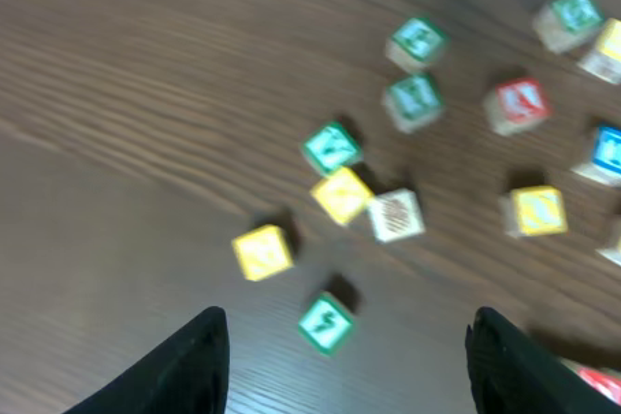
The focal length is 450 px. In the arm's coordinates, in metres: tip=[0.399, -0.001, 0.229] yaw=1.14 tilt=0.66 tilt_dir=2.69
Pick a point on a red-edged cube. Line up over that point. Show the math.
Red-edged cube: pixel (516, 105)
Going straight down, the gripper lands at: (337, 288)
Gap right in the picture ≈ 0.126 m
Gap up in the picture ≈ 0.131 m
Picture right, in the arm's axes = (cos(yaw), sin(yaw)) = (cos(1.14), sin(1.14)) = (0.418, 0.909)
Picture up, in the arm's axes = (-sin(yaw), cos(yaw)) = (-0.909, 0.418)
Move = gap right · picture right + gap up · picture up = 0.126 · (0.418, 0.909) + 0.131 · (-0.909, 0.418) = (-0.066, 0.169) m
New position = tip + move = (0.399, -0.001) + (-0.066, 0.169) = (0.333, 0.168) m
Length of the move = √((-0.066)² + 0.169²) = 0.181 m
Lined up before moving (within 0.02 m)? 0.181 ≥ 0.02, so no
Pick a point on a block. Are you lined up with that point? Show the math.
Block: pixel (617, 58)
Going straight down, the gripper lands at: (337, 288)
Gap right in the picture ≈ 0.203 m
Gap up in the picture ≈ 0.168 m
Picture right, in the arm's axes = (cos(yaw), sin(yaw)) = (cos(1.14), sin(1.14)) = (0.418, 0.909)
Picture up, in the arm's axes = (-sin(yaw), cos(yaw)) = (-0.909, 0.418)
Move = gap right · picture right + gap up · picture up = 0.203 · (0.418, 0.909) + 0.168 · (-0.909, 0.418) = (-0.068, 0.255) m
New position = tip + move = (0.399, -0.001) + (-0.068, 0.255) = (0.331, 0.254) m
Length of the move = √((-0.068)² + 0.255²) = 0.264 m
Lined up (within 0.02 m)? 0.264 ≥ 0.02, so no
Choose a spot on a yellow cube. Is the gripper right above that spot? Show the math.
Yellow cube: pixel (344, 194)
Going straight down, the gripper lands at: (337, 288)
Gap right in the picture ≈ 0.003 m
Gap up in the picture ≈ 0.065 m
Picture right, in the arm's axes = (cos(yaw), sin(yaw)) = (cos(1.14), sin(1.14)) = (0.418, 0.909)
Picture up, in the arm's axes = (-sin(yaw), cos(yaw)) = (-0.909, 0.418)
Move = gap right · picture right + gap up · picture up = 0.003 · (0.418, 0.909) + 0.065 · (-0.909, 0.418) = (-0.058, 0.030) m
New position = tip + move = (0.399, -0.001) + (-0.058, 0.030) = (0.341, 0.029) m
Length of the move = √((-0.058)² + 0.030²) = 0.065 m
Lined up (within 0.02 m)? 0.065 ≥ 0.02, so no
